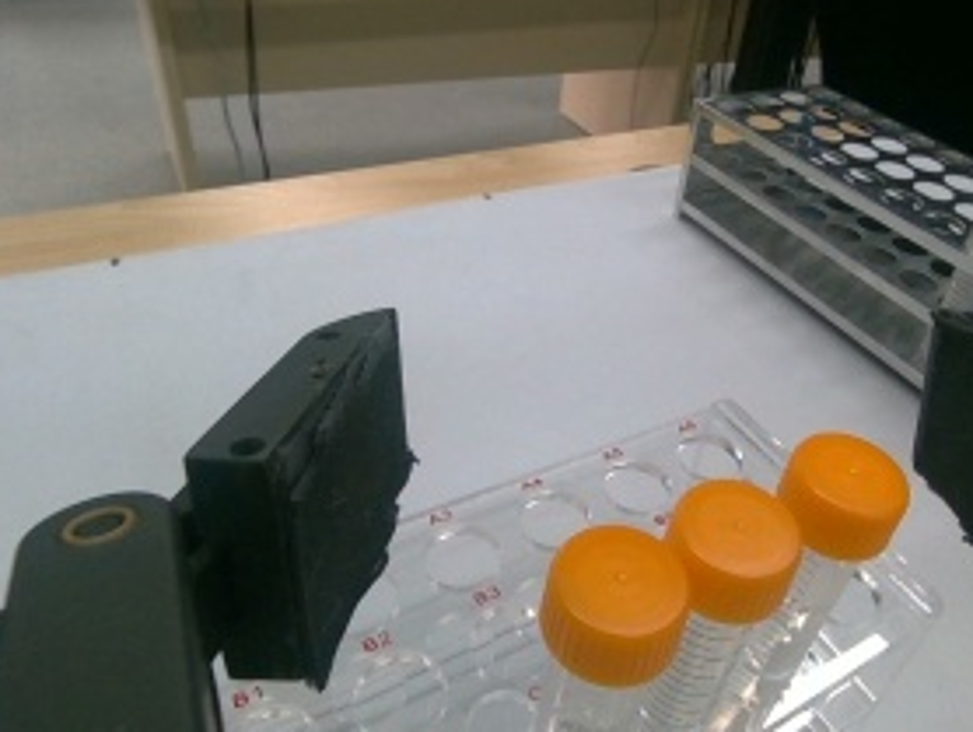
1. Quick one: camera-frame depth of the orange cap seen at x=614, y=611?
0.104 m.
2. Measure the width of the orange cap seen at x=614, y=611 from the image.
0.019 m.
